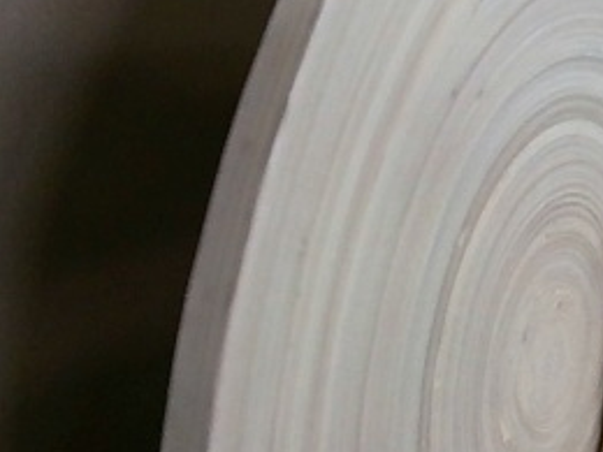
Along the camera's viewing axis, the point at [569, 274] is 21.2 cm out.
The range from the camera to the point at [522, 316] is 19.8 cm.
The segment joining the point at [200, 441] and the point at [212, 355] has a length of 0.9 cm.
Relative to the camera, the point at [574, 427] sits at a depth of 22.2 cm.
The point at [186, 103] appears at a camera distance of 14.3 cm.
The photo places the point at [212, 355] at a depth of 9.1 cm.
